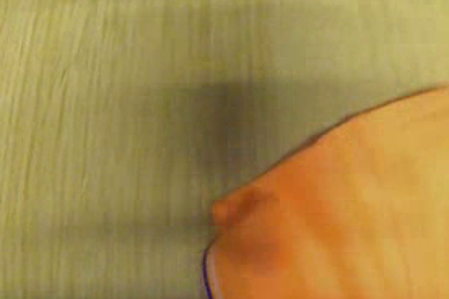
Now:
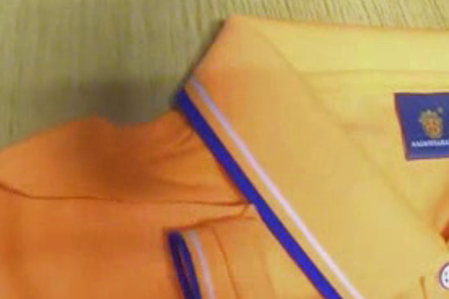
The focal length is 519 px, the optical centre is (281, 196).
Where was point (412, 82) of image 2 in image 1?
out of view
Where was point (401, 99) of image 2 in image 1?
out of view
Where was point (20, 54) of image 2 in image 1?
[372, 29]
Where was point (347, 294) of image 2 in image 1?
out of view
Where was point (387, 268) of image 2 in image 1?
out of view
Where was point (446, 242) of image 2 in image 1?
out of view
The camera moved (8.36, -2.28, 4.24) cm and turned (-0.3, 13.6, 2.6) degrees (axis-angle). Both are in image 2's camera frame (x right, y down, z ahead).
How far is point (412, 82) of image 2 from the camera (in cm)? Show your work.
In image 1: out of view, so can't triangulate
Depth ~ 20.9 cm
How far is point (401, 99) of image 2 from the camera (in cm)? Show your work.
In image 1: out of view, so can't triangulate
Depth ~ 20.7 cm
